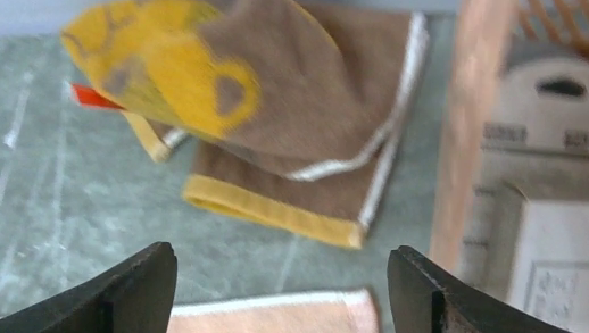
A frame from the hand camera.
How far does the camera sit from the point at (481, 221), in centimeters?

22.1 cm.

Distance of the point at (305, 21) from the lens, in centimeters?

28.8 cm.

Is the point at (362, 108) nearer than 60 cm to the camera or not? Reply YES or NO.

YES.

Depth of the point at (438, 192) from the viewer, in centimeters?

29.7 cm.

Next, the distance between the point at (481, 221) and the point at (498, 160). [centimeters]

2.8 cm.

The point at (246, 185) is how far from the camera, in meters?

0.309 m.

